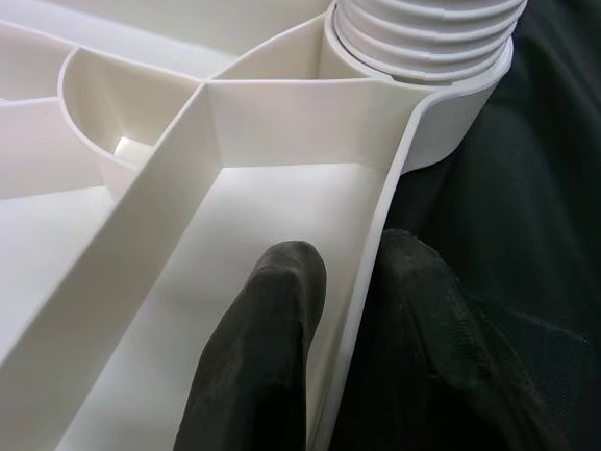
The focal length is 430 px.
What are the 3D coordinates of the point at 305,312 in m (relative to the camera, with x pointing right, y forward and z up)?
(0.001, 0.071, -0.014)

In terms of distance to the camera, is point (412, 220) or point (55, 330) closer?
point (55, 330)

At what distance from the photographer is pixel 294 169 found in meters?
0.16

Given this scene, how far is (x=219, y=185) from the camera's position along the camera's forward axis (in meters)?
0.15

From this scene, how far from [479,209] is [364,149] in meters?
0.05

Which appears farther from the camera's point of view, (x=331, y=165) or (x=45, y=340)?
(x=331, y=165)

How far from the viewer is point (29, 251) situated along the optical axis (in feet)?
0.46

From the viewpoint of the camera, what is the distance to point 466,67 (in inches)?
4.71

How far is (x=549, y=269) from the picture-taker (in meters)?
0.14

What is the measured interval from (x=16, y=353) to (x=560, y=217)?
0.532 ft

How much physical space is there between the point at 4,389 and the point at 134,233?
0.149 ft

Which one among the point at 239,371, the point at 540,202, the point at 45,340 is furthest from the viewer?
the point at 540,202

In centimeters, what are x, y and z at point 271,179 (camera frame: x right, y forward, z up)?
(-1.1, 15.5, 1.7)

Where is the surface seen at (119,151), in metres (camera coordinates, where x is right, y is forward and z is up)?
(-0.067, 0.157, 0.027)

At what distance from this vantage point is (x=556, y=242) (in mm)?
141

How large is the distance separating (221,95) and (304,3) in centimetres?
6.3

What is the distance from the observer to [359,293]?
78 mm

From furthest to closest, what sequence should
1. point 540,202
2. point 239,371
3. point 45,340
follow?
point 540,202, point 45,340, point 239,371

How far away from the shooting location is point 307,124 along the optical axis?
0.461 feet

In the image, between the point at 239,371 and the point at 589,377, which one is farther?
the point at 589,377

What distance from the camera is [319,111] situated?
13.6cm

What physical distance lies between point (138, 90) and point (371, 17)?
79 mm
